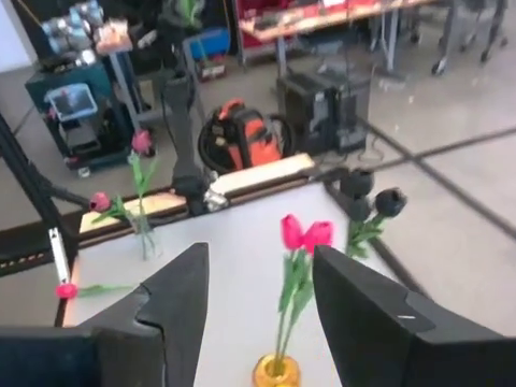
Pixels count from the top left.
### How far are the tips of the gripper jaws from the black tulip at (391, 199)? Roughly is fine.
It measures 39 cm.

